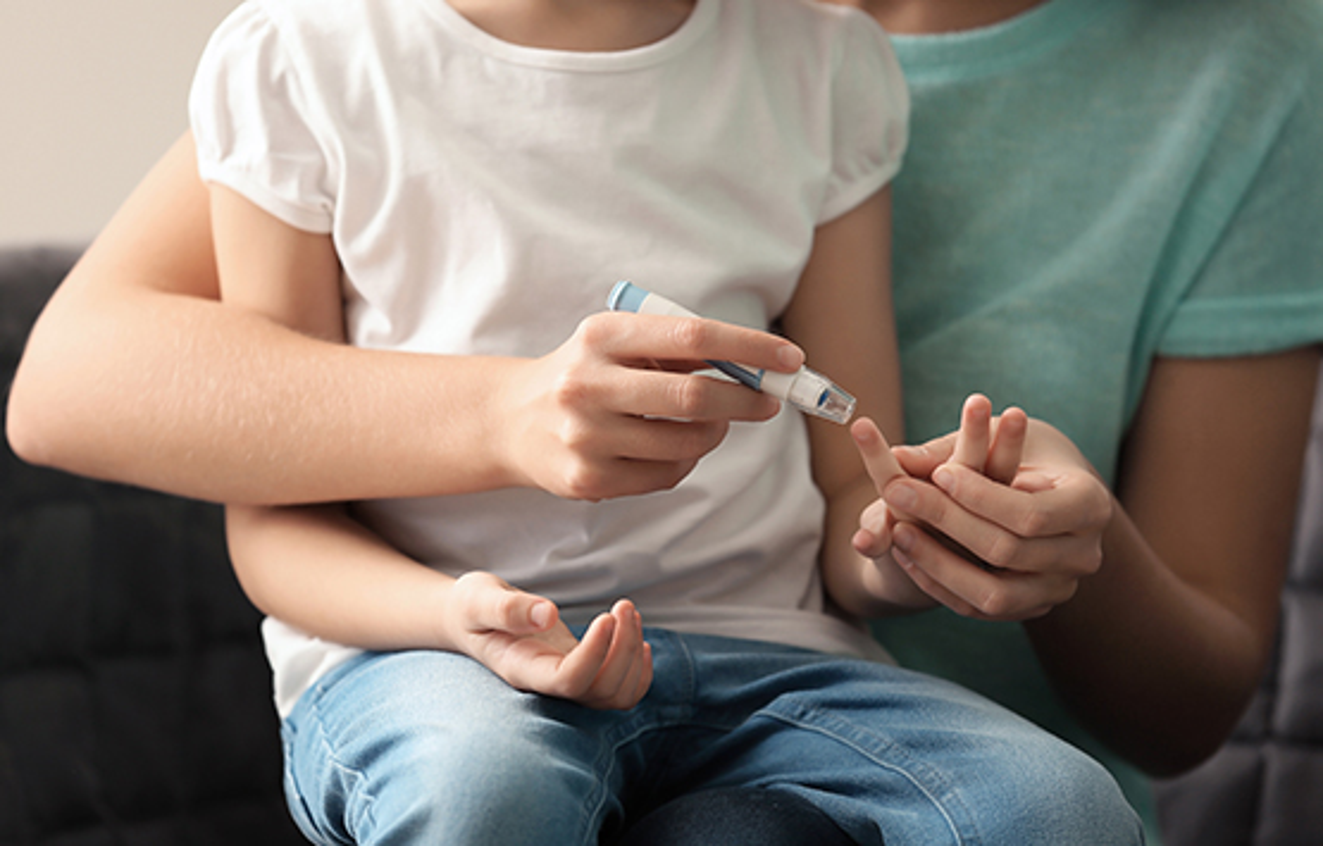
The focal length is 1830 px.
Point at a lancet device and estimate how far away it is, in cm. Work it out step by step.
Location: (752, 377)
Endpoints: (611, 289), (852, 415)
Span in pixels = sqrt((852 - 611)^2 + (415 - 289)^2) = 272 px
Actual span ≈ 10.0 cm
Distance from the camera = focal length * actual span / span in pixels = 1830 * 10.0 / 272 = 67.3 cm
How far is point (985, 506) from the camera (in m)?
0.701
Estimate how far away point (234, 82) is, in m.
0.790
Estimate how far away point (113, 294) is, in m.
0.799
